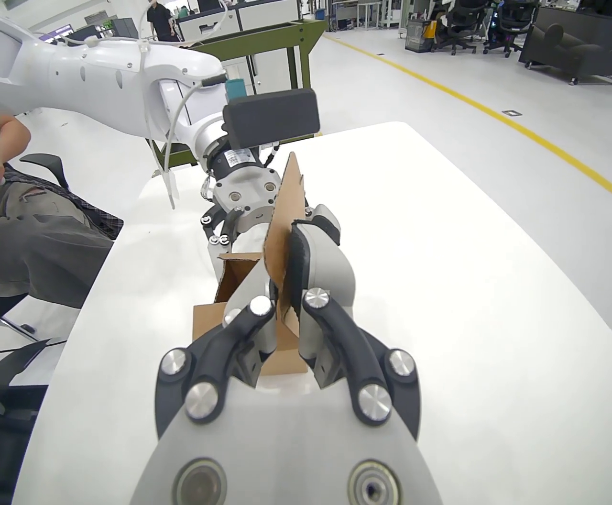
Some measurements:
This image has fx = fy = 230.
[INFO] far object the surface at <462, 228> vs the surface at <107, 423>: surface at <462, 228>
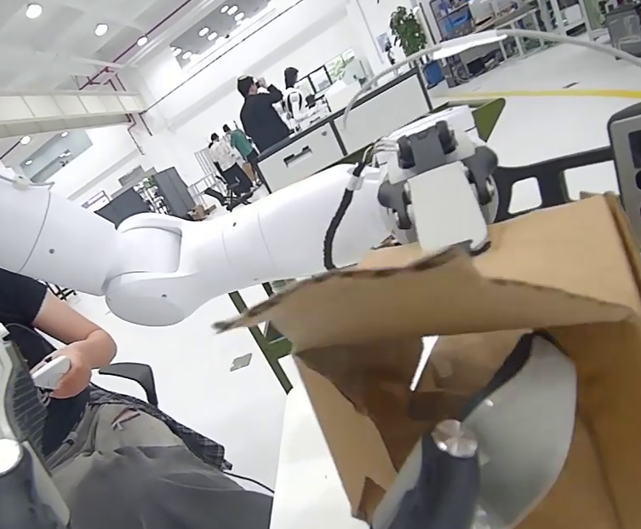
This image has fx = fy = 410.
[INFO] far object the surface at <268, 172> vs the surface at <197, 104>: surface at <197, 104>
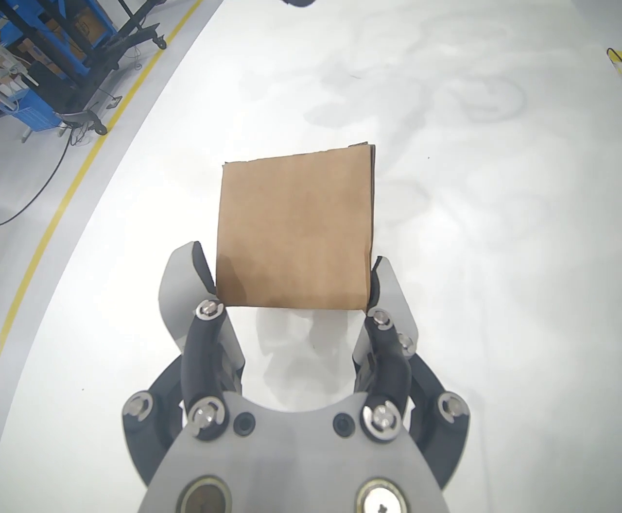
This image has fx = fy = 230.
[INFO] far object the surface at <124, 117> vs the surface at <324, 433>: surface at <124, 117>
